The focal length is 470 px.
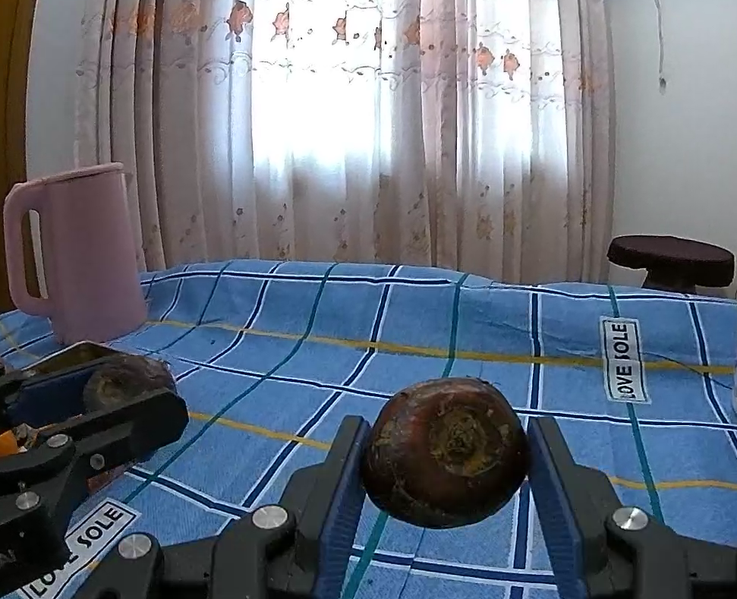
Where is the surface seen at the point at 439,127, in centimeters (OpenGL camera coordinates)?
(23.5, 60.3, -154.0)

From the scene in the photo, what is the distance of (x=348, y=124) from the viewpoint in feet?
4.585

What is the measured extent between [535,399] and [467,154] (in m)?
1.480

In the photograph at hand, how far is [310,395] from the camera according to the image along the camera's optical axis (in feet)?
1.232

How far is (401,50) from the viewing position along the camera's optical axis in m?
1.394

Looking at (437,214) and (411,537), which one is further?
(437,214)

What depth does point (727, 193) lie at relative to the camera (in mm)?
1778

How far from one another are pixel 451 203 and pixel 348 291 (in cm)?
121.9

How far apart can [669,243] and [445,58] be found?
134.1 cm

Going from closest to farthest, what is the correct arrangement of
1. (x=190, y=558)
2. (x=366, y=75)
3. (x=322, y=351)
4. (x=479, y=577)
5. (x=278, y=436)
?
1. (x=190, y=558)
2. (x=479, y=577)
3. (x=278, y=436)
4. (x=322, y=351)
5. (x=366, y=75)

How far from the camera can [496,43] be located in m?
1.639

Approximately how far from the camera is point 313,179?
1389mm

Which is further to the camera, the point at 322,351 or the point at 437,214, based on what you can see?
the point at 437,214

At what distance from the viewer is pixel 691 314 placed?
35.5cm

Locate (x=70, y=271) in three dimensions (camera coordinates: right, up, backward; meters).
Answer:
(-0.377, 0.036, -0.498)

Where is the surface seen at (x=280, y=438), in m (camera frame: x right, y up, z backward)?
(-0.064, -0.096, -0.314)

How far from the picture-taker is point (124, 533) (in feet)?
0.719

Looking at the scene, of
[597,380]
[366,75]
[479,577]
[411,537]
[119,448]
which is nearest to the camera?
[119,448]

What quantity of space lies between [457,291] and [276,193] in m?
0.978

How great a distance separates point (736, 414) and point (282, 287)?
47.7 centimetres

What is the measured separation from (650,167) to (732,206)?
1.675ft

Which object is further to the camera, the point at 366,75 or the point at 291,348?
the point at 366,75

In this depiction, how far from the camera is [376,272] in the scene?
1.685ft
